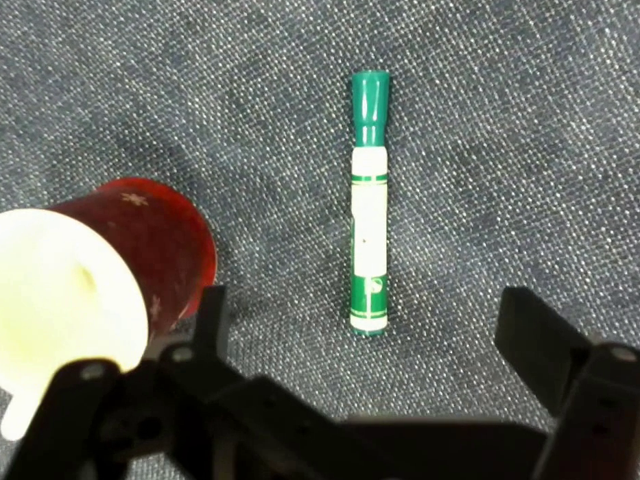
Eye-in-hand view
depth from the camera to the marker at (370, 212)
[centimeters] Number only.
24.8
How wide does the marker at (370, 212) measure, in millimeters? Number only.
18
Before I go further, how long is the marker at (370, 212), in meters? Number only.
0.133
